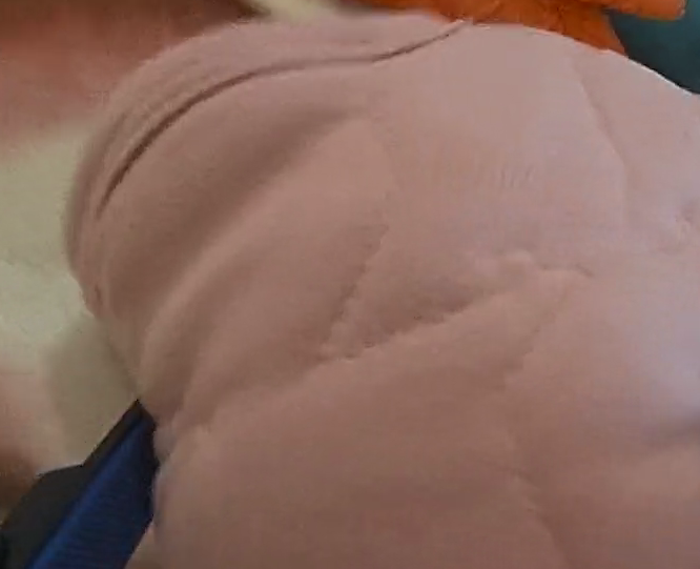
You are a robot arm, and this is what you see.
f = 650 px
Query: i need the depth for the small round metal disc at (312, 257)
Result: no small round metal disc visible
Query: When you look at this picture and think about how far things are from the camera, which would you say is nearer, the point at (44, 128) or the pink jacket at (470, 392)?
Result: the pink jacket at (470, 392)
